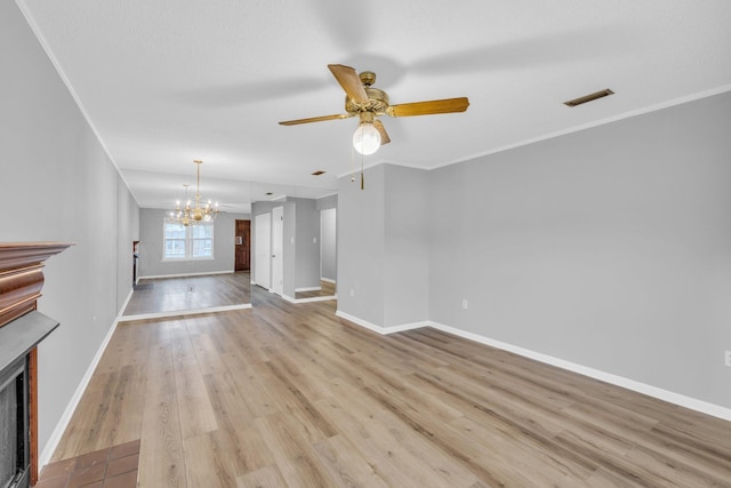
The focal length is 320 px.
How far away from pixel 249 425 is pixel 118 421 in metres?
0.97

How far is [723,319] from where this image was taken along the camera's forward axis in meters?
2.45

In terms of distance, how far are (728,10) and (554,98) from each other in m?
1.04

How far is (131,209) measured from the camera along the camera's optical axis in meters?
7.12

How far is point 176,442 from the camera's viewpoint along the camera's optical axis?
2109mm

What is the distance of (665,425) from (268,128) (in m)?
4.09

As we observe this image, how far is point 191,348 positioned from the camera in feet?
12.9

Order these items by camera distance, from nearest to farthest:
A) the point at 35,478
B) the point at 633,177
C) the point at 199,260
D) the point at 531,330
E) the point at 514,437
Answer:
the point at 35,478
the point at 514,437
the point at 633,177
the point at 531,330
the point at 199,260

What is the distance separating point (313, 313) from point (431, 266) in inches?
89.3

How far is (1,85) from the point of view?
1391mm

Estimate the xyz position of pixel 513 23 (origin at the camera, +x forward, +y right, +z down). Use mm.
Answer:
(1707, 783, -1168)

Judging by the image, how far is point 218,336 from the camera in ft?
14.4

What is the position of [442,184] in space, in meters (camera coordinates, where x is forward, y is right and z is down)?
(4.77, 1.14, -0.88)

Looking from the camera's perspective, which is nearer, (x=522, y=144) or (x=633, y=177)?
(x=633, y=177)

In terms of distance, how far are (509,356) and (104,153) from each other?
529 centimetres

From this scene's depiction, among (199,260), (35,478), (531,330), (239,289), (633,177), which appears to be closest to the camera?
(35,478)

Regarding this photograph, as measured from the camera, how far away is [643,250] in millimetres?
2844

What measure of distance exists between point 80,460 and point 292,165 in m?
3.79

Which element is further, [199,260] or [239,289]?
[199,260]

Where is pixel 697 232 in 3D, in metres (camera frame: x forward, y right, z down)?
(2.57, 2.64, -0.09)

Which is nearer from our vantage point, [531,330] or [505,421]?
[505,421]

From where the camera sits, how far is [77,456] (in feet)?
6.47

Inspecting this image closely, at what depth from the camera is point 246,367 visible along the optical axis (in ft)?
11.0
